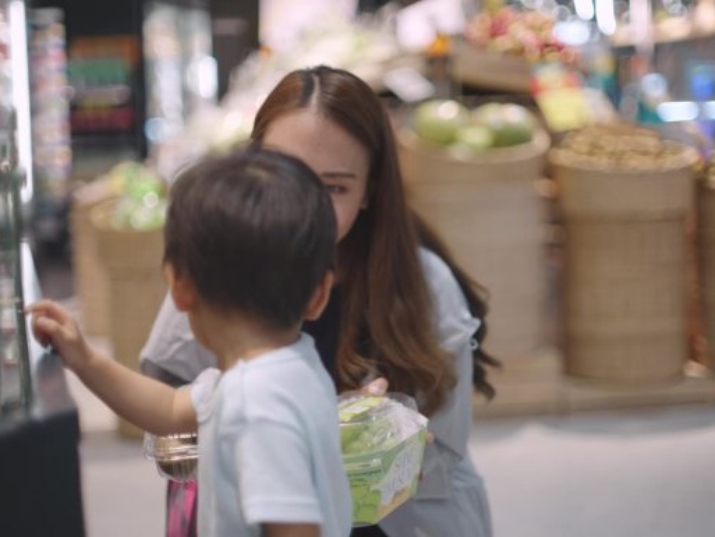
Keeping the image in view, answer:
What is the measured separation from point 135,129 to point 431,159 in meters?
7.22

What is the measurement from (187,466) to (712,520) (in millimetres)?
2629

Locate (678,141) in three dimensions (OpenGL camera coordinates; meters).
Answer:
(1.37, 0.54, -5.72)

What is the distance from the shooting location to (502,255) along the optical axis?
5210 mm

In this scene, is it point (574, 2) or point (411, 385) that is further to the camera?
point (574, 2)

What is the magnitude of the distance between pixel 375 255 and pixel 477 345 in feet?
1.05

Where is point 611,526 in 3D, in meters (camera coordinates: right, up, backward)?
(0.76, -0.77, -4.03)

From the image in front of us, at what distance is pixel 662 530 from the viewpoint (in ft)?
13.1

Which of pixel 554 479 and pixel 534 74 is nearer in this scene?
pixel 554 479

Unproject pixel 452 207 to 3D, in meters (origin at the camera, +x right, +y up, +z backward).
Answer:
(0.36, 0.24, -5.16)

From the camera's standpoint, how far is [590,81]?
1295 centimetres

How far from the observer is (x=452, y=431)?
88.0 inches

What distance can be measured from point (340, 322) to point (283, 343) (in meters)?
0.79

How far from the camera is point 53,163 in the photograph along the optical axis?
11.4m

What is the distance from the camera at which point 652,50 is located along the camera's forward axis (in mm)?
14452

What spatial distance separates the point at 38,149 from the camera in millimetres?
11128

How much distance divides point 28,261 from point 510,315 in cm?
319

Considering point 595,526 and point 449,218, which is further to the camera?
point 449,218

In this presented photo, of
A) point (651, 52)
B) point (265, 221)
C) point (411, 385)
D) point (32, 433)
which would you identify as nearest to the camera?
point (32, 433)

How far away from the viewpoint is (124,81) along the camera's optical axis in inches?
472

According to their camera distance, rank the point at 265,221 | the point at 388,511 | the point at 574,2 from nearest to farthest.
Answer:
the point at 265,221, the point at 388,511, the point at 574,2

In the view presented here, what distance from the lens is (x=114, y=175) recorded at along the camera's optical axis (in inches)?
298

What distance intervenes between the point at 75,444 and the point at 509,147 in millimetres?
4314
